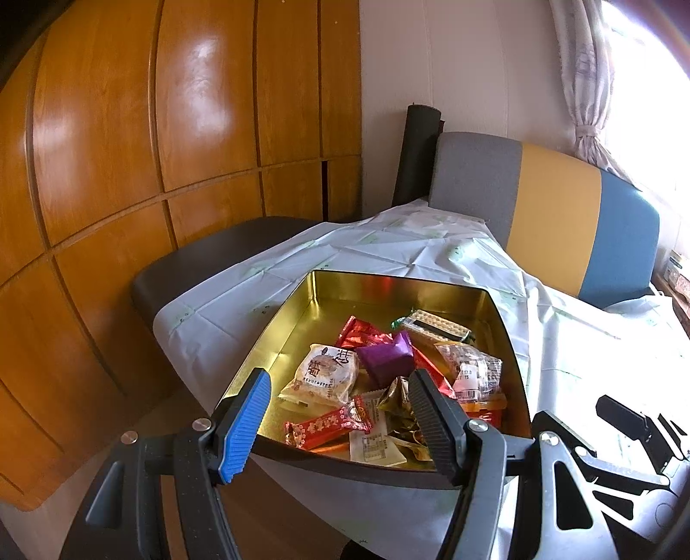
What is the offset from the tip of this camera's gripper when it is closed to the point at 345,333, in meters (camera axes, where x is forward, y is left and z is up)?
(0.205, -0.009, -0.006)

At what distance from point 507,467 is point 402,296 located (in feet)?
1.119

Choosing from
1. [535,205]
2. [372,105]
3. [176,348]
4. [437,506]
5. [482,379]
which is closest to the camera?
[437,506]

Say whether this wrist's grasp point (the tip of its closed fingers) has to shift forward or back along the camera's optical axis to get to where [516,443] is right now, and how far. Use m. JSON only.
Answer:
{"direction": "back", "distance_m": 0.065}

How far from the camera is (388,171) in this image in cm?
137.7

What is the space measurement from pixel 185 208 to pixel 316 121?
72.5 centimetres

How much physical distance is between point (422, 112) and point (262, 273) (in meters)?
1.100

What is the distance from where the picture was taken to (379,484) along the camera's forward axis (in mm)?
192

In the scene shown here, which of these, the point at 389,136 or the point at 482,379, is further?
the point at 389,136

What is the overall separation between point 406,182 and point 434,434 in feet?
4.110

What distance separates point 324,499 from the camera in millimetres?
191

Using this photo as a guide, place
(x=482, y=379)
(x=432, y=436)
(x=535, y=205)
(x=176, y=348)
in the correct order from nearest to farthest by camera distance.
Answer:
1. (x=432, y=436)
2. (x=482, y=379)
3. (x=176, y=348)
4. (x=535, y=205)

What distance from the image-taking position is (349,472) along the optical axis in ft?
0.581

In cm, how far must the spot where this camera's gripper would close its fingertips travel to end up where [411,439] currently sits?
11.8

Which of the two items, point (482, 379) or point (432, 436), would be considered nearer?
point (432, 436)

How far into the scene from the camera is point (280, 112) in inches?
32.60

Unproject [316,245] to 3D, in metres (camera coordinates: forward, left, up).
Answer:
(0.618, 0.053, 0.132)

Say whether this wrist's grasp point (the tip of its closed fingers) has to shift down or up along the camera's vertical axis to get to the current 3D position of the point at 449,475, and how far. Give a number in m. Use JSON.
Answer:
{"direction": "down", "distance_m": 0.018}

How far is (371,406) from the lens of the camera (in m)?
0.233

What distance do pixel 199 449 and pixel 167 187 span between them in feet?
2.634

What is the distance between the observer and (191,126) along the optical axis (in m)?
0.580

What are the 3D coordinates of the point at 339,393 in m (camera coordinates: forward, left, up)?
(0.251, 0.000, -0.091)

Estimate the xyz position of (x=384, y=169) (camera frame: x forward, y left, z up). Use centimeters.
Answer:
(138.1, -26.0, 76.2)

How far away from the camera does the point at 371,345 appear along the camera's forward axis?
290 millimetres

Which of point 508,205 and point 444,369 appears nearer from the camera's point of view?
point 444,369

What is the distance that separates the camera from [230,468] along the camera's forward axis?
64 millimetres

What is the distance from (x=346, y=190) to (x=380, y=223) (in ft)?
2.326
